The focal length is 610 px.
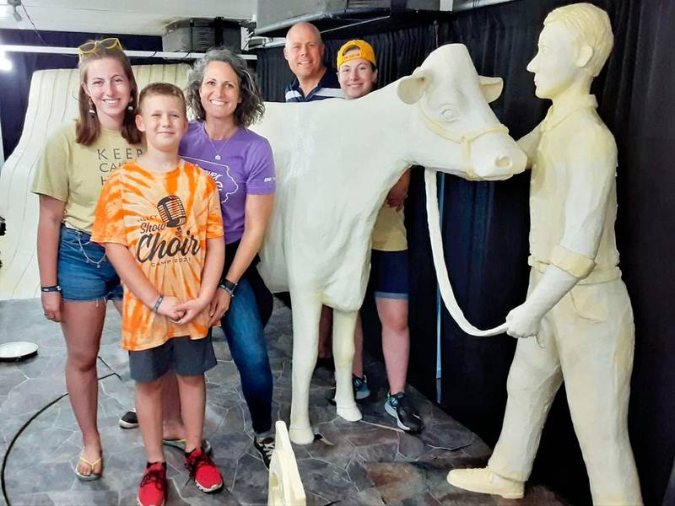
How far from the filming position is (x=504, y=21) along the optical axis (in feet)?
6.79

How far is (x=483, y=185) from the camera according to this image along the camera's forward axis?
2234 millimetres

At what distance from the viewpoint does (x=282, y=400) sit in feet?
8.57

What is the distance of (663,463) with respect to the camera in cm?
173

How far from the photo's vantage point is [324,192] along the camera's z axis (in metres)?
2.00

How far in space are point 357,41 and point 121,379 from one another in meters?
1.81

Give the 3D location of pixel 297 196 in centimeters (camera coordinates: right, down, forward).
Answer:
(-13, -19, 205)

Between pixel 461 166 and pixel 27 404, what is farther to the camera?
pixel 27 404

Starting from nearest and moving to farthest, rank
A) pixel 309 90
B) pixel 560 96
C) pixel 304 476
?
1. pixel 560 96
2. pixel 304 476
3. pixel 309 90

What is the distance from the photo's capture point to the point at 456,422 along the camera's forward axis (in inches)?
99.0

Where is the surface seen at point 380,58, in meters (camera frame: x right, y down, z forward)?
(0.20, -0.88, 2.77)

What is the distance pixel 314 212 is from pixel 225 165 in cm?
33

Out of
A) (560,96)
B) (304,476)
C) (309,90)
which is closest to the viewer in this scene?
(560,96)

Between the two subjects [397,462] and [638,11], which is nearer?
[638,11]

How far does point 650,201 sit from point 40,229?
1739 mm

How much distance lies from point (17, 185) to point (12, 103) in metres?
1.04

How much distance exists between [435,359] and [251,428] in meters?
0.86

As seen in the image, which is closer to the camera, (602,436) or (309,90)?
(602,436)

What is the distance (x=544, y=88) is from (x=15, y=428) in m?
2.22

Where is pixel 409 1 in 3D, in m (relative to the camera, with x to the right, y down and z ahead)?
(0.27, -0.95, 2.29)

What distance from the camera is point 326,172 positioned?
78.4 inches

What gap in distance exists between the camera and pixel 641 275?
5.64 ft

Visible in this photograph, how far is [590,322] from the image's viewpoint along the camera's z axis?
5.37 ft
